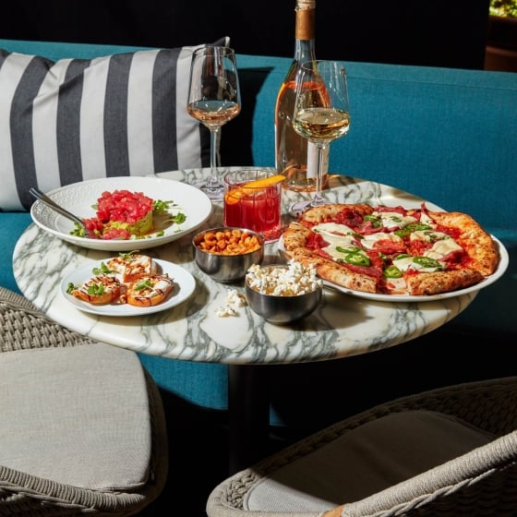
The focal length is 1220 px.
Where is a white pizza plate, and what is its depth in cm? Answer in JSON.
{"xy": [424, 296], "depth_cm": 173.9}
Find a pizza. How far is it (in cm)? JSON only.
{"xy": [392, 247], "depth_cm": 187.5}
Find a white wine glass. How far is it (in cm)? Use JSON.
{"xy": [319, 114], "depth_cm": 198.4}
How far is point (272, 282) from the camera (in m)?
1.698
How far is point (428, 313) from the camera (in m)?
1.737
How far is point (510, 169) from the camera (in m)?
2.569
